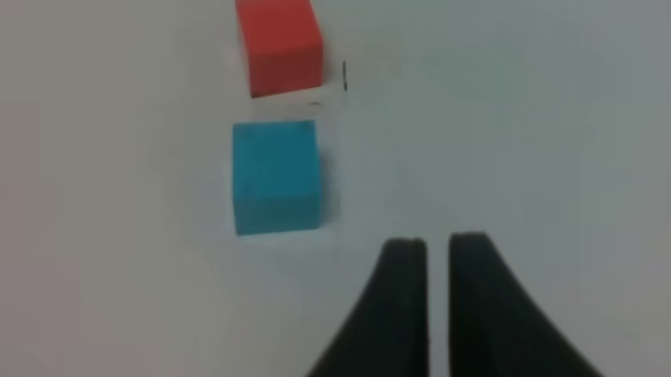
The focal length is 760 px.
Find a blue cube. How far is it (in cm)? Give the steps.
Location: (275, 156)
Edges: (275, 122), (278, 230)
Size in the image = √((278 - 275)² + (230 - 122)²) = 108 px
Actual size ≈ 5.3 cm
Depth = focal length × actual size / size in the image = 760 × 5.3 / 108 = 37.3 cm
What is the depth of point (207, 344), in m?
0.341
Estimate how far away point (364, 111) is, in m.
0.431
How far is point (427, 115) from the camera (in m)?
0.435
